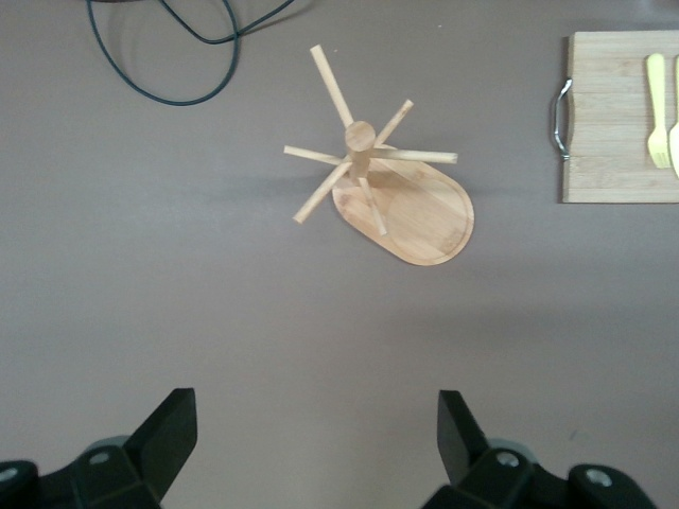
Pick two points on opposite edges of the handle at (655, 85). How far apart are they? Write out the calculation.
Real size ≈ 10.1 cm
Edges: (655, 53), (655, 127)
Apparent size = 127 - 53 = 74 px
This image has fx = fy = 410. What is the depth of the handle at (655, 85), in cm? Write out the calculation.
Depth = focal length × real size / apparent size = 410 × 10.1 / 74 = 56.0 cm
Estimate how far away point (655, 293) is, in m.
0.615
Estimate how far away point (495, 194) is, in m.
0.611
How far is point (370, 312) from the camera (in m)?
0.628
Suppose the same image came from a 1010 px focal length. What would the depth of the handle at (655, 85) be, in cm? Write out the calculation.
Depth = focal length × real size / apparent size = 1010 × 10.1 / 74 = 137.9 cm
